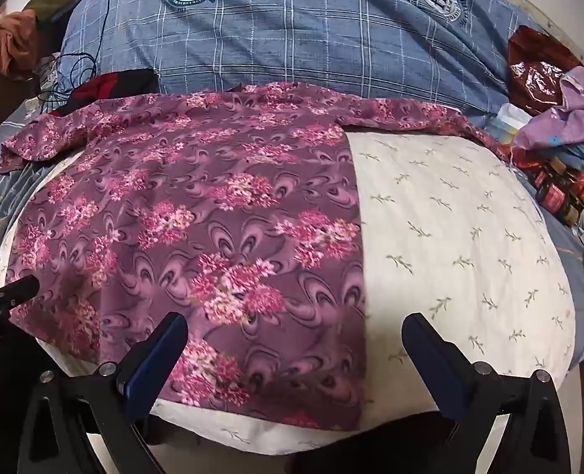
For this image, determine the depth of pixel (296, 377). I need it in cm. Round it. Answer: I'd estimate 15 centimetres.
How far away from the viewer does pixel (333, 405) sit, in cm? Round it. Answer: Its depth is about 14 centimetres.
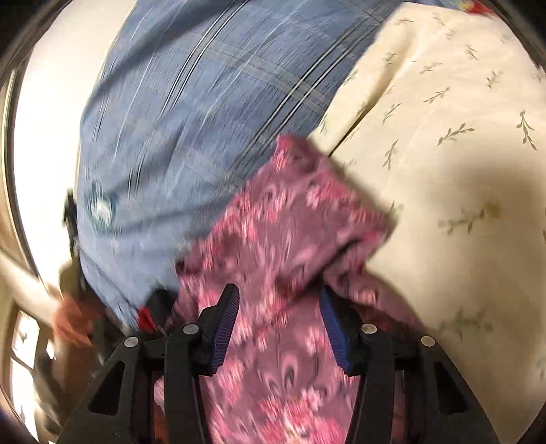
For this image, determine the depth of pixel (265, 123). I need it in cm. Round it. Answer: I'd estimate 23 centimetres.
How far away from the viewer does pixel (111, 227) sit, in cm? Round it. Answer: Its depth is about 36 centimetres.
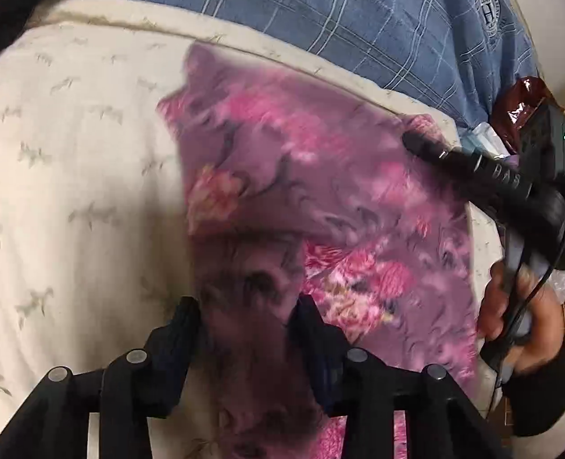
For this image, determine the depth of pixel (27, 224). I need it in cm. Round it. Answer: I'd estimate 9 centimetres.
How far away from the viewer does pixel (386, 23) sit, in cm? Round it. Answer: Its depth is about 29 centimetres.
